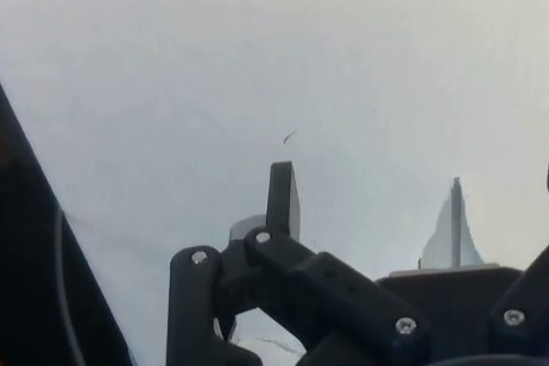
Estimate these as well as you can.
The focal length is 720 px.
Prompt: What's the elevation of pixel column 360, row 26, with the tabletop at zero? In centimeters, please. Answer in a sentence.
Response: Relative to the tabletop, the height of pixel column 360, row 26 is 0.0 cm.

